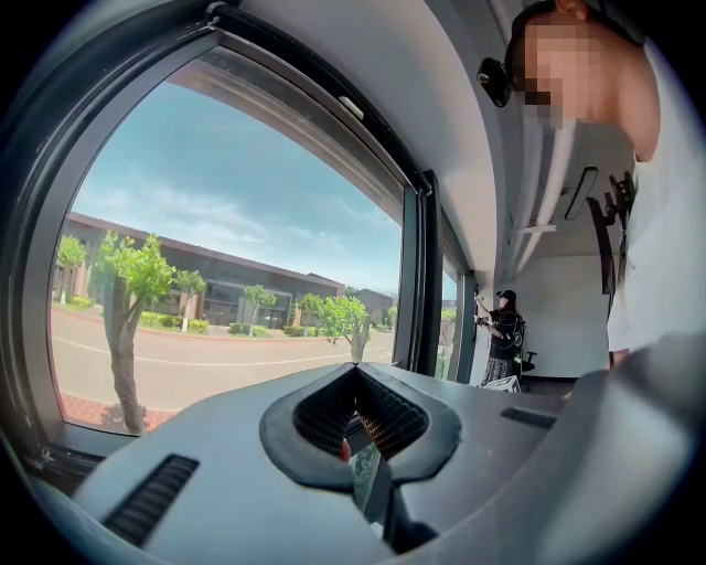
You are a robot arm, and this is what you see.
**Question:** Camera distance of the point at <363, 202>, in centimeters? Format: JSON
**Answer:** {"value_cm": 47.4}

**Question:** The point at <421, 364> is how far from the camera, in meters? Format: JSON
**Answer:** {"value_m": 0.496}

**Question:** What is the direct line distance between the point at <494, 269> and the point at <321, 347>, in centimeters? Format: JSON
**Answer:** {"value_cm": 224.6}

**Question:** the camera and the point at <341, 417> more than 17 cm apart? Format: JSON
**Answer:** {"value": false}

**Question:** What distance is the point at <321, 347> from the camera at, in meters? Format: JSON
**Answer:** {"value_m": 0.368}

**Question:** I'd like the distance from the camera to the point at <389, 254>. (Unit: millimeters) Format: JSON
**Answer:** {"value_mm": 565}

